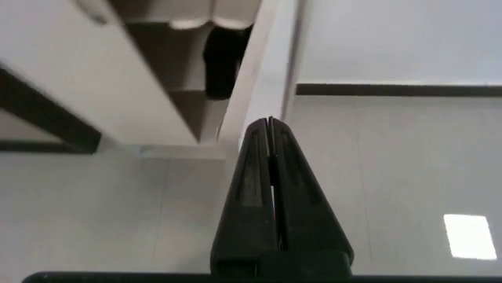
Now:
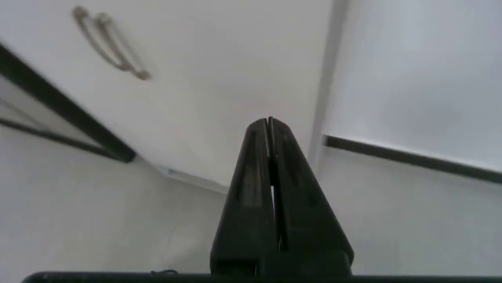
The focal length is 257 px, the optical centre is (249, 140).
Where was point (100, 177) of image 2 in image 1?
[66, 175]
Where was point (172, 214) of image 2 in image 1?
[154, 191]
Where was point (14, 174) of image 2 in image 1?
out of view
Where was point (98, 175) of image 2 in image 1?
[62, 174]
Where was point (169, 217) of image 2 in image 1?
[152, 194]
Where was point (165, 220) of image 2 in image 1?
[148, 198]
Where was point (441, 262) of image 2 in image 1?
[397, 168]
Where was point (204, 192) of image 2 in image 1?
[181, 162]
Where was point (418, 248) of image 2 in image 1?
[378, 162]
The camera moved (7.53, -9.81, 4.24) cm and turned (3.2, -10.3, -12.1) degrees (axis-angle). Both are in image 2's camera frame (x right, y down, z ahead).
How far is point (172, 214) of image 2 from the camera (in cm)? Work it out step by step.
Match in image 1: (154, 191)
Lens distortion: small
Without the rotation = (154, 191) rotated by (-3.2, 10.3, 12.1) degrees = (193, 187)
Parallax in y = 187 - 214 = -27 px
Pixels from centre = 187 - 140 = 47 px
Depth = (focal length × move down - pixels from centre × move ahead) / parallax = (257 × (-9.81) - 47 × 4.24) / (-27) = (-2521.17 - 199.28) / (-27) = -2720.45 / (-27) = 100.8 cm
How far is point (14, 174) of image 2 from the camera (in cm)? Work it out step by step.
Match in image 1: out of view, so can't triangulate
Estimated depth ≈ 121.4 cm
